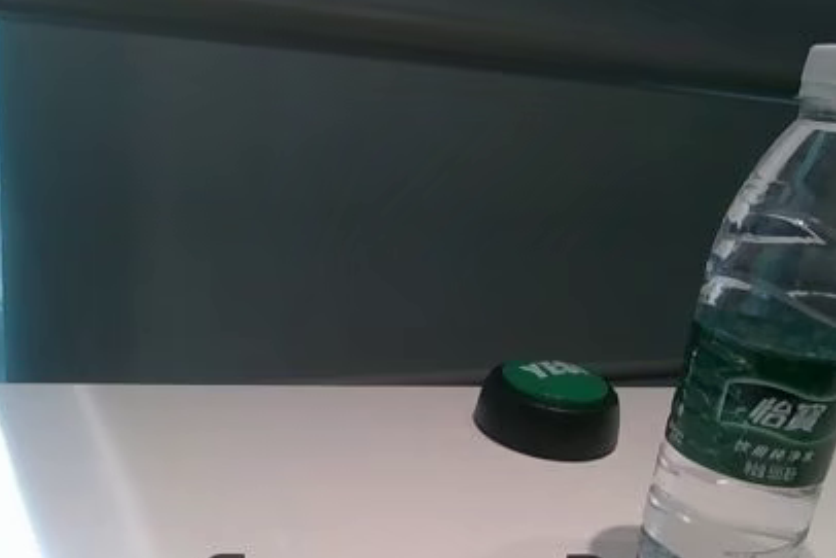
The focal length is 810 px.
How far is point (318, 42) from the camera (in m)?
0.681
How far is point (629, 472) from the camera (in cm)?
46.2
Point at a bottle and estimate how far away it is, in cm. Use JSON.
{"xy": [797, 268], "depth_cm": 28.4}
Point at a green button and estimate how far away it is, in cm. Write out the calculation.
Location: (561, 381)
Opposite edges: (502, 373), (608, 390)
Size in the image = sqrt((608 - 502)^2 + (390 - 373)^2) = 107 px
Physical size: about 6.3 cm
Depth = focal length * physical size / size in the image = 810 * 6.3 / 107 = 47.7 cm
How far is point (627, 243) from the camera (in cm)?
120.2
